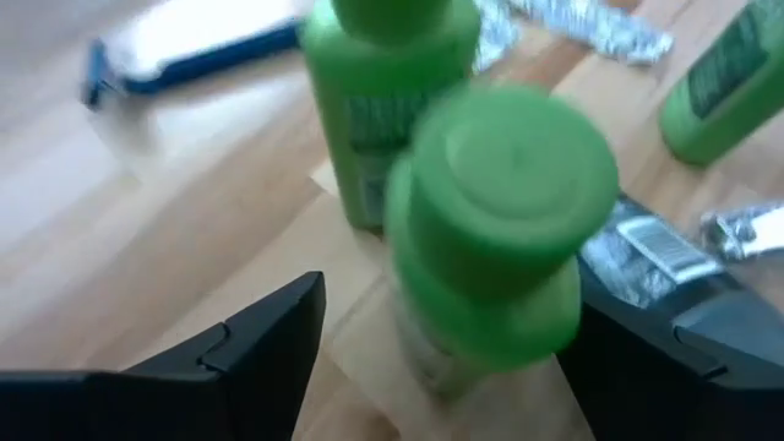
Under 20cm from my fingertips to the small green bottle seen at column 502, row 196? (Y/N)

Y.

